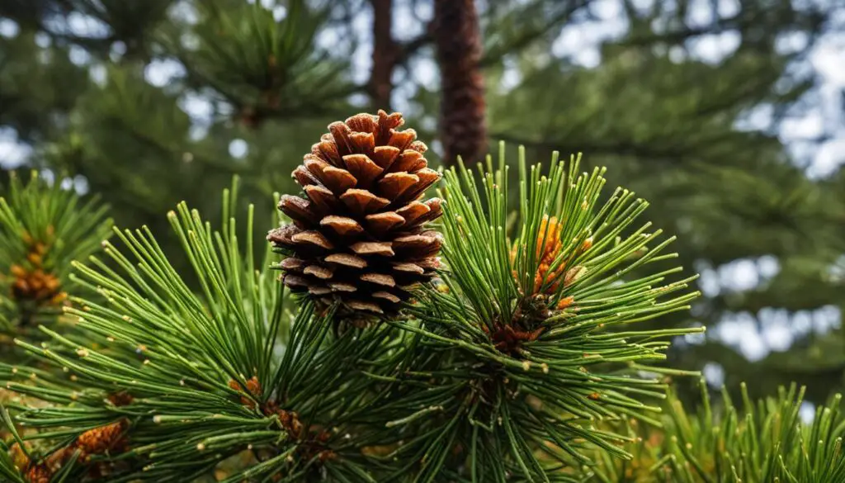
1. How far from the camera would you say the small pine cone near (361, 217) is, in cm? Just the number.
35.2
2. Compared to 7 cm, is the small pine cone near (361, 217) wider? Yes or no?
No.
